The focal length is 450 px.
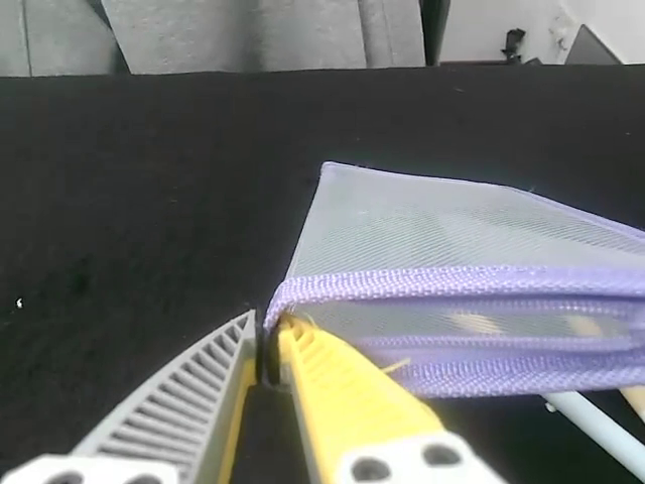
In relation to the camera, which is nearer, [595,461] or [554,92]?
[595,461]

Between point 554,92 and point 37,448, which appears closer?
point 37,448

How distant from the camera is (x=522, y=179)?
0.330m

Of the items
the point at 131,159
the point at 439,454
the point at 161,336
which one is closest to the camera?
the point at 439,454

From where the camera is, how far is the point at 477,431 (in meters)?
0.217

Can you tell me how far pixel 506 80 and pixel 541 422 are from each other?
30.2 cm

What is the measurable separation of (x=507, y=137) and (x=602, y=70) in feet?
0.397

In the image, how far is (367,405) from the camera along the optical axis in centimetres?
9.3

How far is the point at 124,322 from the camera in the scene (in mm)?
300

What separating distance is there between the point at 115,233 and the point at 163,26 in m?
0.288

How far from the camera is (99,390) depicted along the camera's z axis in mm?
271

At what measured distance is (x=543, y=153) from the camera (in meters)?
0.346

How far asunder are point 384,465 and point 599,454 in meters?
0.178

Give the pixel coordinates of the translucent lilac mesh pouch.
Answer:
[453,241]

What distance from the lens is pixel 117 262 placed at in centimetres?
33.2

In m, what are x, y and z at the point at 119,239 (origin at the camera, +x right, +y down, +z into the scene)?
(-0.154, -0.003, 0.346)

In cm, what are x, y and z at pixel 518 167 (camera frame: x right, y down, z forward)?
(14.5, -5.6, 33.9)

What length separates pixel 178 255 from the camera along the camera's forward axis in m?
0.328
